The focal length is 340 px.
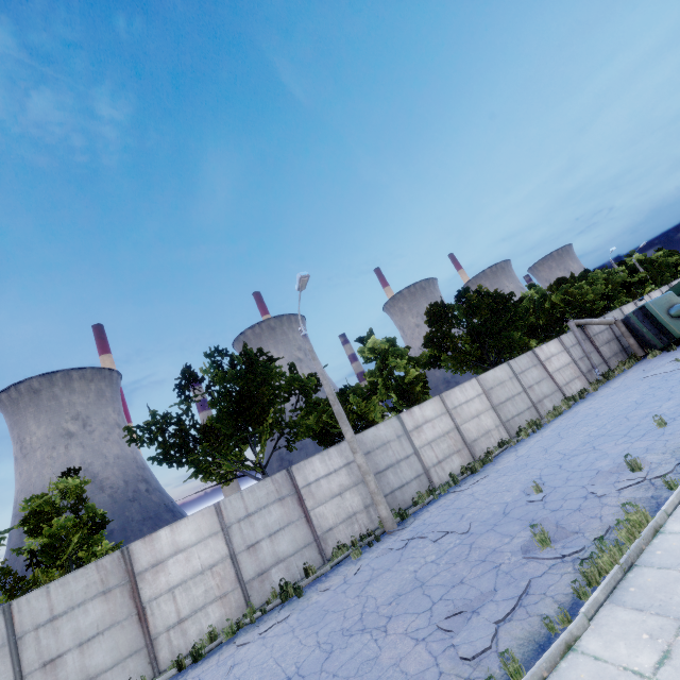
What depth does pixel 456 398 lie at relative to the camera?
59.4ft

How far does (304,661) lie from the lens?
730cm

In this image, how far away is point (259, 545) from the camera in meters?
12.3

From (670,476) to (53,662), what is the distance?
16.6 metres

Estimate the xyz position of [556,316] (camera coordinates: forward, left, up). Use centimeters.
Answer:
(3028, -1926, 213)

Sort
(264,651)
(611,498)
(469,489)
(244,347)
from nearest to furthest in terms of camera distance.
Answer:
(611,498) → (264,651) → (469,489) → (244,347)

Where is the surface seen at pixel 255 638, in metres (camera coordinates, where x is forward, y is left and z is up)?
(9.50, 2.36, -8.33)

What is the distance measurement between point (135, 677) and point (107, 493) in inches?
2995

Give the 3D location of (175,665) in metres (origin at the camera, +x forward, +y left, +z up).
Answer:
(9.95, 4.81, -9.53)

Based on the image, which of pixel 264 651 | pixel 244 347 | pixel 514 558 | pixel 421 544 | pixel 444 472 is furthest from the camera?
pixel 244 347

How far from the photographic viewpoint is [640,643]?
4.28 metres

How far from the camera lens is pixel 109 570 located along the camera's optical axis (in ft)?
34.7

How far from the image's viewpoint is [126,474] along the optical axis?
7481 centimetres

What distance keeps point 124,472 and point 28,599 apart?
258 ft

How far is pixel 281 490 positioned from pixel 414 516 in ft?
17.5

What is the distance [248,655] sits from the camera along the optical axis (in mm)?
8750

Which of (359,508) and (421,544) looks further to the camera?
(359,508)

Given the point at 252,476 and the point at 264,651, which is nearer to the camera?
the point at 264,651

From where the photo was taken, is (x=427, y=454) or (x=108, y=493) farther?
(x=108, y=493)

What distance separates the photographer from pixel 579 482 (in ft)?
31.1

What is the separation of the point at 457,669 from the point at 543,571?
2.56m

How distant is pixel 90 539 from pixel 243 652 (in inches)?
389

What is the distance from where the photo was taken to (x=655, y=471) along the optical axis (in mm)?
8180
